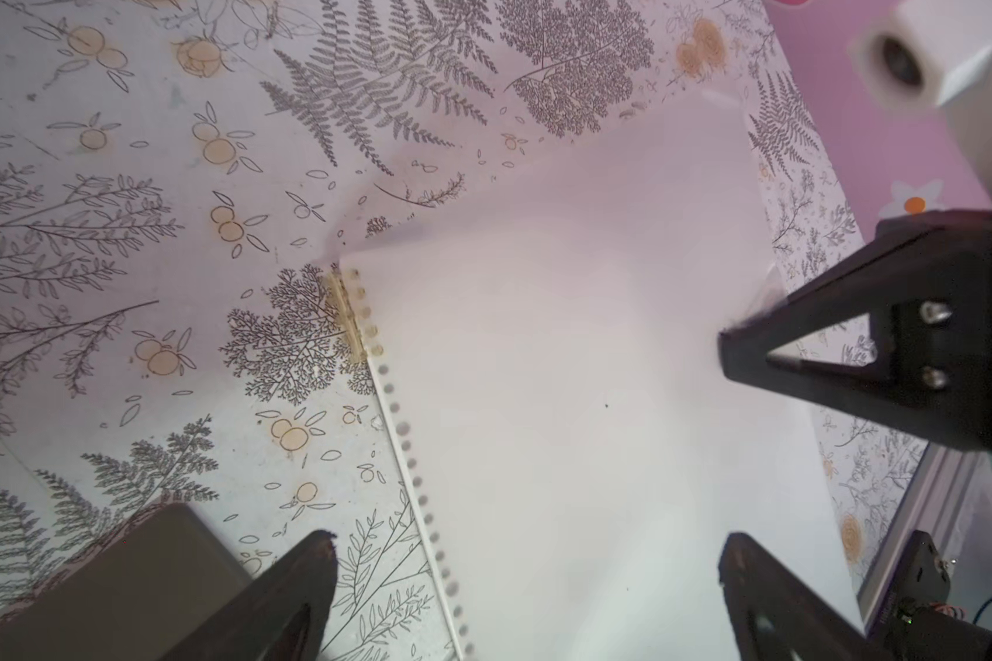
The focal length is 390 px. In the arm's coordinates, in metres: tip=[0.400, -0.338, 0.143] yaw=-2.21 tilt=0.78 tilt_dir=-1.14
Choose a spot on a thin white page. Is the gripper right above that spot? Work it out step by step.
Thin white page: at (567, 385)
Where the gripper would land: (436, 472)
Gap right in the image ~ 0.074 m
Gap up in the image ~ 0.043 m
Image right, in the arm's axes = (cos(yaw), sin(yaw)) = (cos(-2.21), sin(-2.21)) = (-0.597, -0.803)
Image up, in the arm's axes = (-sin(yaw), cos(yaw)) = (0.803, -0.597)
Move = gap right * image right + gap up * image up = 0.074 * (-0.597, -0.803) + 0.043 * (0.803, -0.597) = (-0.010, -0.085) m
New position = tip + move = (0.400, -0.338) + (-0.010, -0.085) = (0.390, -0.423) m
Length of the move = sqrt((-0.010)**2 + (-0.085)**2) = 0.086 m
Lined up (within 0.02 m)? 0.086 >= 0.02, so no
